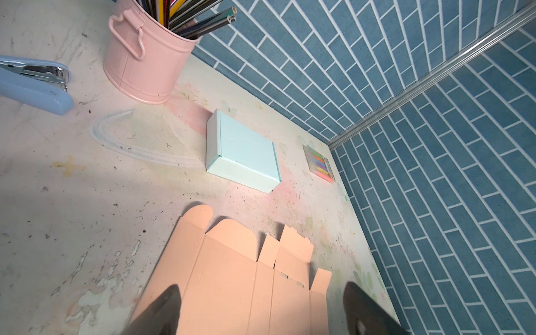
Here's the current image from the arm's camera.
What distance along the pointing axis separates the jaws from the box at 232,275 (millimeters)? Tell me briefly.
130mm or so.

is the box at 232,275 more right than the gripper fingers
no

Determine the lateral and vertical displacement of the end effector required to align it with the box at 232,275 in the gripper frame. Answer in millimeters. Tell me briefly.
Go 39mm left and 151mm down.

